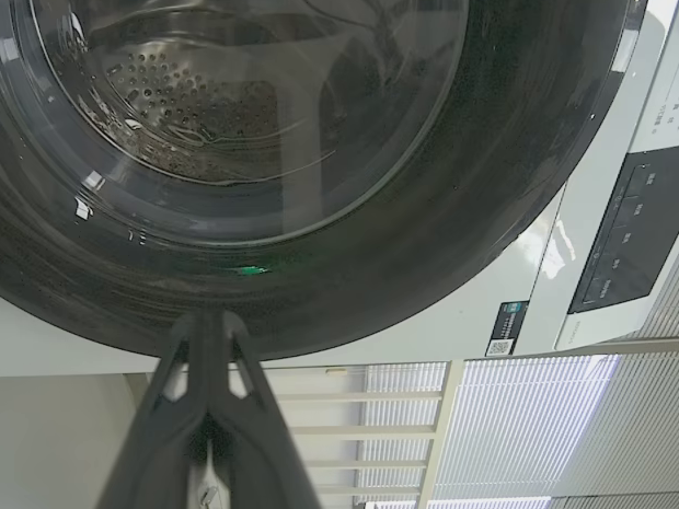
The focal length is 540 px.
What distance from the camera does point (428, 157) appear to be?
0.393m

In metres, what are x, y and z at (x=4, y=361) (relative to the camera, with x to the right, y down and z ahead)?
(-0.299, 0.097, 0.430)

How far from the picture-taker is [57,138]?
1.243ft

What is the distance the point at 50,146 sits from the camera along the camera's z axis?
0.379 metres

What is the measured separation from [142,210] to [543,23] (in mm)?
303

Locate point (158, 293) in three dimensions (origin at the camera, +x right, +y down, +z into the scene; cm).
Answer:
(-15.2, 3.4, 43.5)

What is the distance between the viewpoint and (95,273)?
418 millimetres

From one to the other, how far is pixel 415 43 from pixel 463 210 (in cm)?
11.7

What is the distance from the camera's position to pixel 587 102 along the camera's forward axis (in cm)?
34.8

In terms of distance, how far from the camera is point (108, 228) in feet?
1.366

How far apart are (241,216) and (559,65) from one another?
0.237 meters

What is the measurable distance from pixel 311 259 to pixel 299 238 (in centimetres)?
2.1

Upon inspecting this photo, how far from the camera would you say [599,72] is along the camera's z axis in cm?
34.3

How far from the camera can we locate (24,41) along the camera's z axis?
34.1cm

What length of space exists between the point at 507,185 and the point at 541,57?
0.080 metres

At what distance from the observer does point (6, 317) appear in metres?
0.412

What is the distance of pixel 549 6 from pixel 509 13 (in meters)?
0.020

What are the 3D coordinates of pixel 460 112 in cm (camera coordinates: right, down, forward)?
(7.6, -9.2, 37.2)
